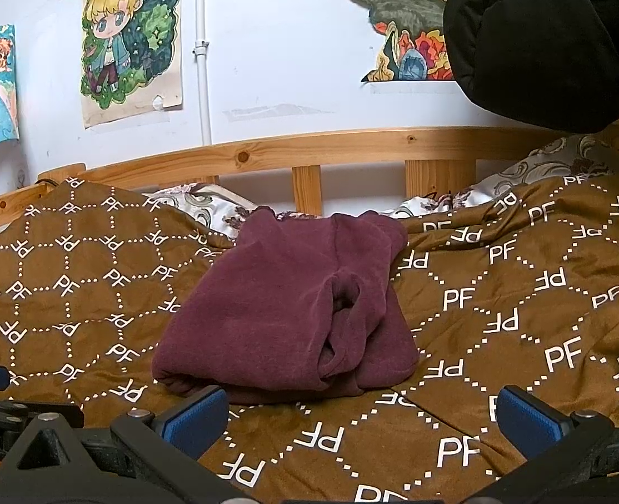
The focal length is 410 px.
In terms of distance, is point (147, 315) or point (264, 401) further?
point (147, 315)

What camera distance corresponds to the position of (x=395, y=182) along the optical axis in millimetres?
691

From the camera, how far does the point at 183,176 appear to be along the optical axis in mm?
720

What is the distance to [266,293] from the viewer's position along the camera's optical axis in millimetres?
375

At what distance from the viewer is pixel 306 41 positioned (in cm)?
68.3

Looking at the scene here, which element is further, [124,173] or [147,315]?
[124,173]

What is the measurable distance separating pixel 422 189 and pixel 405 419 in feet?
1.50

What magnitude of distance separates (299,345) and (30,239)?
1.490ft

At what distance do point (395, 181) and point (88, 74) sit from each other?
69.2 centimetres

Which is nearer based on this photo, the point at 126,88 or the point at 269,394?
the point at 269,394

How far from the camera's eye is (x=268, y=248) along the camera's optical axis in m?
0.45

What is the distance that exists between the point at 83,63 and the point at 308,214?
619mm

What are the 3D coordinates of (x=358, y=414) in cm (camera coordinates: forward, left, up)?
(29.6, -3.5, -12.3)

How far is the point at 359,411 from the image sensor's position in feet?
0.98

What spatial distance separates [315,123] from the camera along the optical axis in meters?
0.72

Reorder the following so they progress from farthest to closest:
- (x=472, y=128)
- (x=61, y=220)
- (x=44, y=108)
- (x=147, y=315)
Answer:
(x=44, y=108) → (x=472, y=128) → (x=61, y=220) → (x=147, y=315)

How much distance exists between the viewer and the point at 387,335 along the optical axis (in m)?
0.33

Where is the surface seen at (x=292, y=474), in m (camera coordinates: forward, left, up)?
(0.252, 0.015, -0.149)

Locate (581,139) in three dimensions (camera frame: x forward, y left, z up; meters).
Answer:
(0.479, -0.374, 0.169)

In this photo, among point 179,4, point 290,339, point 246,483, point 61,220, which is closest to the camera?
point 246,483

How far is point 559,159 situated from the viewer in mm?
478

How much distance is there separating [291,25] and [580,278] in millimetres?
630

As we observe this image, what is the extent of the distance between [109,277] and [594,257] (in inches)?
22.53
